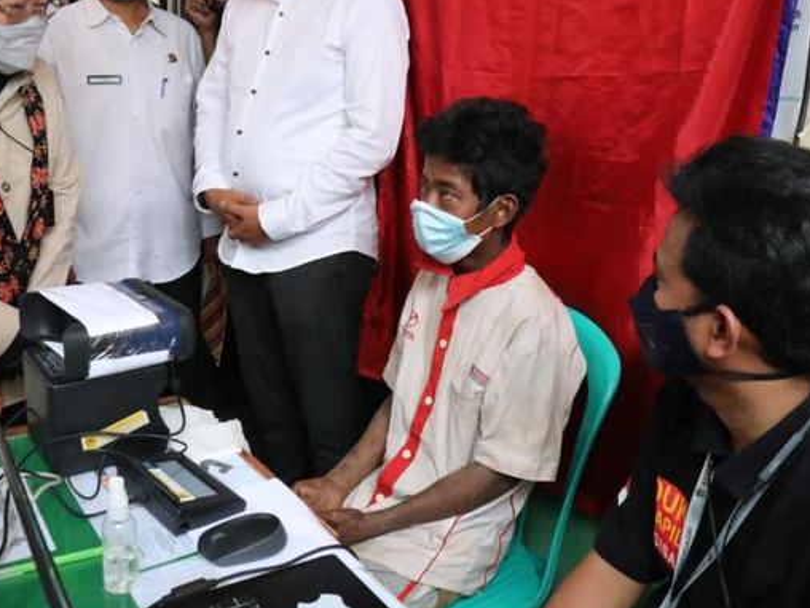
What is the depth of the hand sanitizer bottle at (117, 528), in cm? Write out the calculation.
Edge pixels: (120, 476), (119, 595)
True size ≈ 14.2 cm
Apparent size = √((120 - 119)² + (595 - 476)²) = 119 px
Focal length ≈ 810 px
Depth = focal length × true size / apparent size = 810 × 14.2 / 119 = 96.7 cm
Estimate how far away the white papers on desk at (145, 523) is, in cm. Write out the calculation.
Edge pixels: (77, 475), (171, 562)
True size ≈ 16.4 cm
Apparent size = √((171 - 77)² + (562 - 475)²) = 128 px
Depth = focal length × true size / apparent size = 810 × 16.4 / 128 = 103.8 cm
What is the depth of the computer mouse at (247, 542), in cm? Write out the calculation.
Edge pixels: (198, 553), (283, 526)
True size ≈ 11.1 cm
Apparent size = √((283 - 198)² + (553 - 526)²) = 89 px
Depth = focal length × true size / apparent size = 810 × 11.1 / 89 = 101.0 cm
